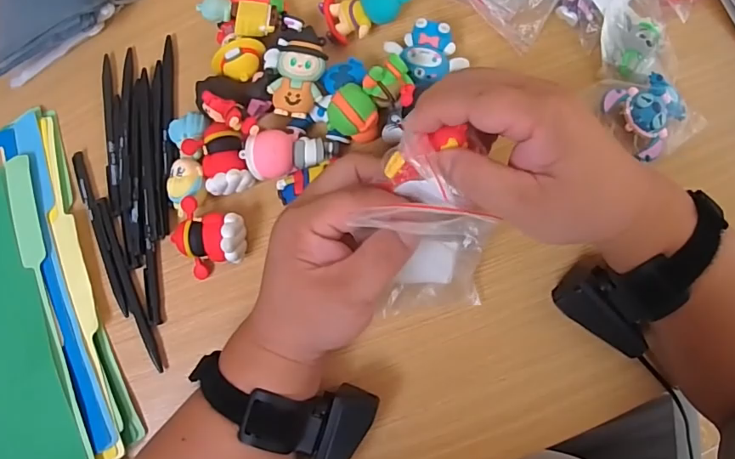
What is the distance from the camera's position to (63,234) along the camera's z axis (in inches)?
14.63

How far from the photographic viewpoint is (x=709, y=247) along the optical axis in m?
0.248

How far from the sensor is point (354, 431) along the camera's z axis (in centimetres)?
31.9

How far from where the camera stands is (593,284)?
0.300 m

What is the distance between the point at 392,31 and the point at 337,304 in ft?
0.698

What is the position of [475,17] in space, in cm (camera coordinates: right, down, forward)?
(8.0, -16.0, 36.5)

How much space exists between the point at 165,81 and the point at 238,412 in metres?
0.259

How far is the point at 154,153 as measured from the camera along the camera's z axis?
372mm

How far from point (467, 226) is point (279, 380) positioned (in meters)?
0.139

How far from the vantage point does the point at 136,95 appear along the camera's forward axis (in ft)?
1.254

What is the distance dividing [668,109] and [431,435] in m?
0.284

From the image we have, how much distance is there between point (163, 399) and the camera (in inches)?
14.14

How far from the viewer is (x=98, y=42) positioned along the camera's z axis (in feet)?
1.321

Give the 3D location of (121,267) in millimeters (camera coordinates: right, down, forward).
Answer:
(-188, 29, 368)

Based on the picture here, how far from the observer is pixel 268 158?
1.136ft

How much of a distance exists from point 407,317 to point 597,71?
0.227 meters

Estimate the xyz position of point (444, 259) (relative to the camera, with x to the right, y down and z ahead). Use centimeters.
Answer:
(4.8, 1.9, 32.7)
